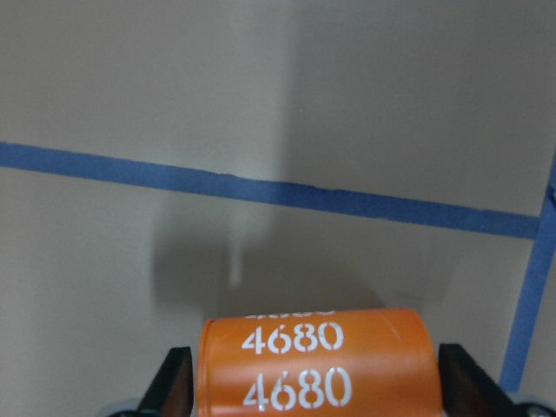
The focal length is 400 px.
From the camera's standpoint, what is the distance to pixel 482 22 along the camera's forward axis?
0.520 ft

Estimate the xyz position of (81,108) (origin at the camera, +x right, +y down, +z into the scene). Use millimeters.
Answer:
(-80, -41, 161)

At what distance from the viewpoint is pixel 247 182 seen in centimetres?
16.6

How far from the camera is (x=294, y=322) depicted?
14.6cm

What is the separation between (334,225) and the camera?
0.169 meters

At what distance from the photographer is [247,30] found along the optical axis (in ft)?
0.519

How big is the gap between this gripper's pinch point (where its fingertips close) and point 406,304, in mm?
47

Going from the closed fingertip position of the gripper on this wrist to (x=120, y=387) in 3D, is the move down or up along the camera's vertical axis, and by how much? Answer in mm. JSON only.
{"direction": "down", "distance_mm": 21}

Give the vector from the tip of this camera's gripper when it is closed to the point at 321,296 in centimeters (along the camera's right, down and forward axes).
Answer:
(0.5, -2.0, 1.3)

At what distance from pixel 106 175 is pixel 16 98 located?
0.151 feet

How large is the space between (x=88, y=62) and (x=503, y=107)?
16.7 cm

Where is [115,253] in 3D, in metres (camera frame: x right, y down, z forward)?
(-0.070, 0.018, 0.170)

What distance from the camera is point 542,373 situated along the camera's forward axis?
7.07 inches

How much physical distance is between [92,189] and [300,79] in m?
0.096

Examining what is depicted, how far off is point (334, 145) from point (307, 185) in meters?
0.020

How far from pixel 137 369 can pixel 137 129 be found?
104 millimetres

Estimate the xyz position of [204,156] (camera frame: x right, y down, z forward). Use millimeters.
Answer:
(-31, -22, 165)

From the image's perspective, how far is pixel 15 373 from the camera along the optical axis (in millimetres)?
177

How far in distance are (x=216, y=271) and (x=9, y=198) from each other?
0.090 metres

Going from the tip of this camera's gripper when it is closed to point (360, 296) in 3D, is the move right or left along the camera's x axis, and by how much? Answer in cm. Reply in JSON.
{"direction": "right", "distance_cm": 2.2}

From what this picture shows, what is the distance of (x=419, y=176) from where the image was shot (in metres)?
0.166

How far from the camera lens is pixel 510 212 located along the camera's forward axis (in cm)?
16.9

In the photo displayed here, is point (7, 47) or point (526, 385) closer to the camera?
point (7, 47)
